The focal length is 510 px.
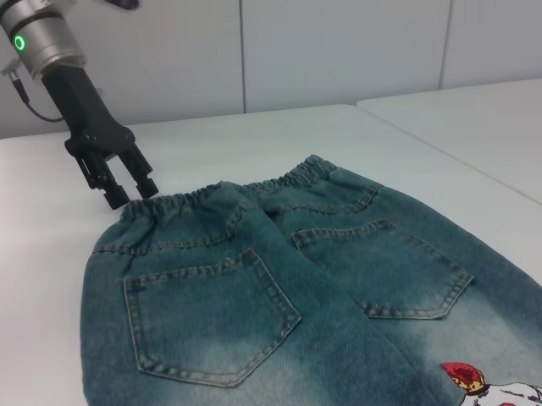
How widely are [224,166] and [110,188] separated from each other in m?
0.174

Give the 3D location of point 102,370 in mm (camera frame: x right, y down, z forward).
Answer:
(-114, 109, 339)

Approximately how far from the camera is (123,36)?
727mm

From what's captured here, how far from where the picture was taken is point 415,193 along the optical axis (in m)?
0.573

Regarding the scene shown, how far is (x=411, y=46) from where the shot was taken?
0.881 meters

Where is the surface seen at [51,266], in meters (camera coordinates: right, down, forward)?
(-0.195, 0.054, 0.449)

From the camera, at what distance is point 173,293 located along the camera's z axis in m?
0.410

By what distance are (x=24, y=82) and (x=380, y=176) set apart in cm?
51.6

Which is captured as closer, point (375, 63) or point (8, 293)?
point (8, 293)

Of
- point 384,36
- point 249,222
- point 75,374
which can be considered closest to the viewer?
point 75,374

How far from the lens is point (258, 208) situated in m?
0.492

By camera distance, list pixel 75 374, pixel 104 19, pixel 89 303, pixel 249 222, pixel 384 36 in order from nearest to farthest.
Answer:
pixel 75 374 < pixel 89 303 < pixel 249 222 < pixel 104 19 < pixel 384 36

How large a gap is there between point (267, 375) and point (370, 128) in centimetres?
52.0

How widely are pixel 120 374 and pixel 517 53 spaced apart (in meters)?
0.918

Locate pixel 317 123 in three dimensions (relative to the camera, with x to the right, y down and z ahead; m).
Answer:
(0.063, -0.126, 0.799)

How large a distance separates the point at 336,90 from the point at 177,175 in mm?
373

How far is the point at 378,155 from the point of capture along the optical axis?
678mm

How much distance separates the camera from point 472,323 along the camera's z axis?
375 mm

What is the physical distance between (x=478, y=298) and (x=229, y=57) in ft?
1.770

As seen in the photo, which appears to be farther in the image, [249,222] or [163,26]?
[163,26]

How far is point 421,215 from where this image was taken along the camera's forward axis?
0.511 metres

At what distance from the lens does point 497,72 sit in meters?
0.968

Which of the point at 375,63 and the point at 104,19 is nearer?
the point at 104,19
